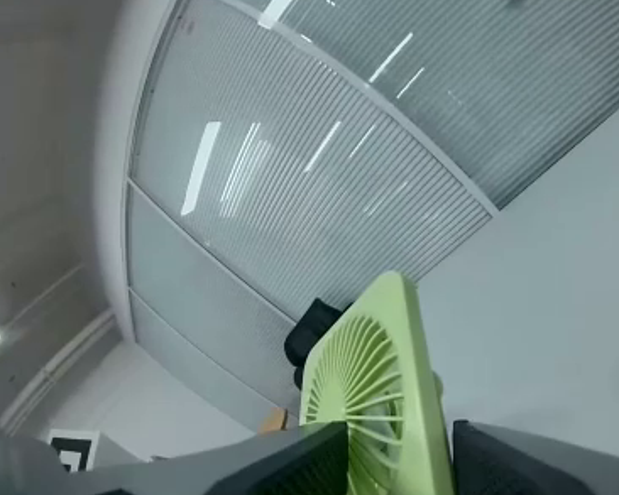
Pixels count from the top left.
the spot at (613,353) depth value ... 13.1 cm.
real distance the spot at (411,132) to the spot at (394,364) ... 85.4 cm.
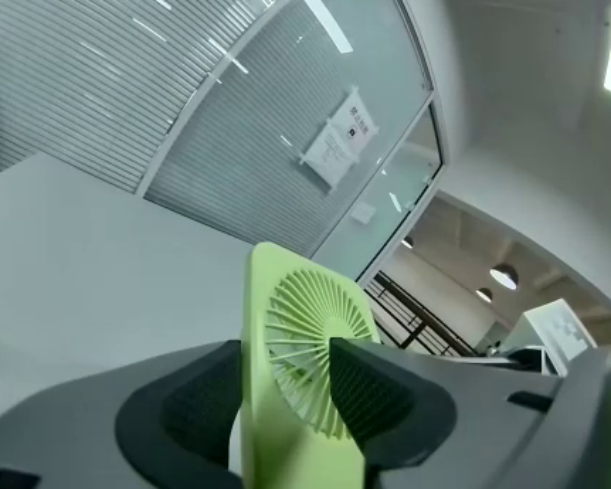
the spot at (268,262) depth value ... 11.5 cm.
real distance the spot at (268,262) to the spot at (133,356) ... 30.5 cm.
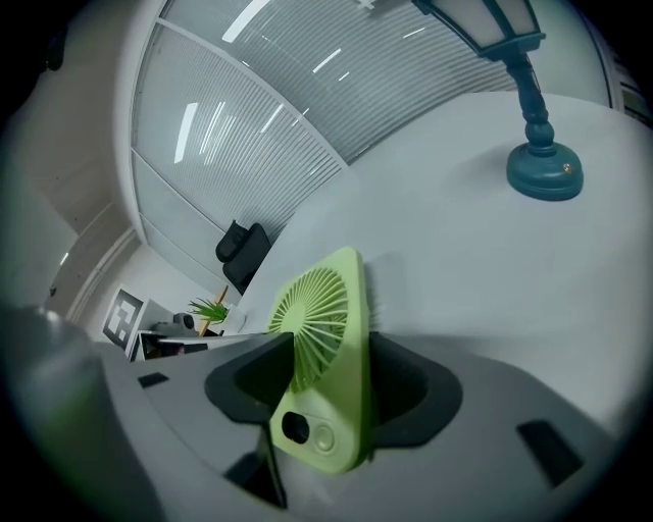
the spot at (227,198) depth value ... 92.8 cm.
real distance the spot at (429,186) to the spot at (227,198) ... 118.4 cm.
